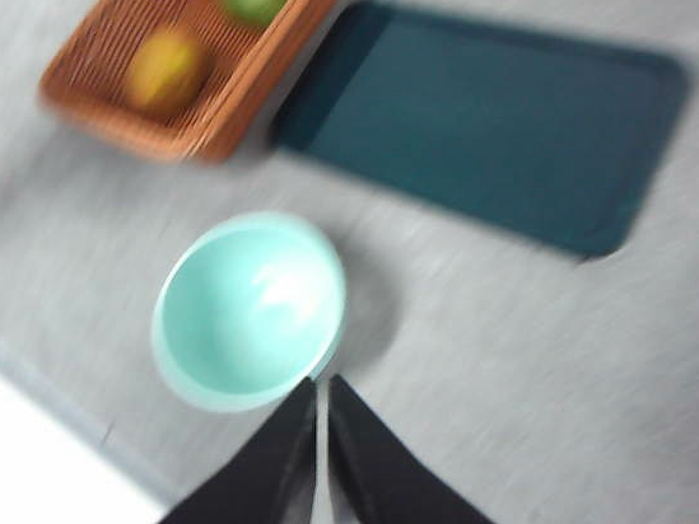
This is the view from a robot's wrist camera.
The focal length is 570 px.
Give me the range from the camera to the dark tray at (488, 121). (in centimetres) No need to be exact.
40 centimetres
